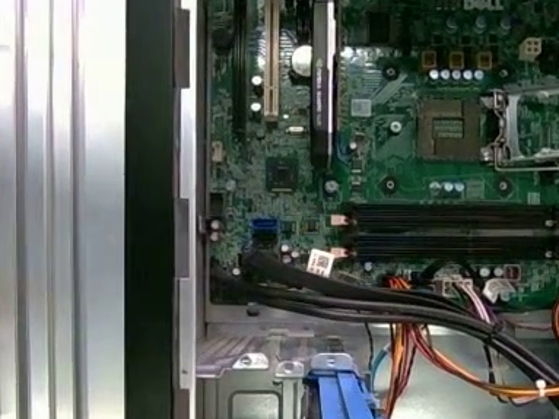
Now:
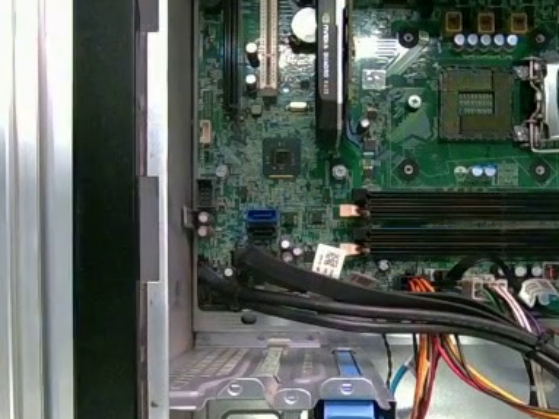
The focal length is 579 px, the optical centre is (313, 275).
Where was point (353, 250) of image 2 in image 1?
[342, 253]
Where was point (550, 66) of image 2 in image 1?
[512, 97]
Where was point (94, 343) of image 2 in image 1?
[140, 324]
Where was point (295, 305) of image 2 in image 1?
[293, 299]
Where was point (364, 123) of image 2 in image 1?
[352, 145]
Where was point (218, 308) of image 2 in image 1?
[227, 302]
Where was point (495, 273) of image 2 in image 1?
[463, 274]
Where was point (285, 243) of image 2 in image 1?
[284, 247]
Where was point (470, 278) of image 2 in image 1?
[442, 277]
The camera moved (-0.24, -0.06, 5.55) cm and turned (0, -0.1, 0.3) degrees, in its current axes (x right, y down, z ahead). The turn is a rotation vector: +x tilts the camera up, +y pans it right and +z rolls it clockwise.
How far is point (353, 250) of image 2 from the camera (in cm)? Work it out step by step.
In image 1: (342, 253)
Lens distortion: small
Without the rotation = (342, 253) rotated by (0, 0.1, -0.3) degrees = (343, 253)
Shift in x = 343 - 353 = -10 px
Pixels from centre = 343 - 313 = 30 px
Depth = (focal length * move right - pixels from centre * move ahead) / shift = (579 * (-0.24) - 30 * 5.55) / (-10) = (-138.96 - 166.5) / (-10) = -305.46 / (-10) = 30.5 cm
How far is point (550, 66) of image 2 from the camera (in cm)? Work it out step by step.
In image 1: (512, 97)
Lens distortion: small
Without the rotation = (512, 97) rotated by (0, 0.1, -0.3) degrees = (512, 96)
Shift in x = 512 - 550 = -38 px
Pixels from centre = 512 - 313 = 199 px
Depth = (focal length * move right - pixels from centre * move ahead) / shift = (579 * (-0.24) - 199 * 5.55) / (-38) = (-138.96 - 1104.45) / (-38) = -1243.41 / (-38) = 32.7 cm
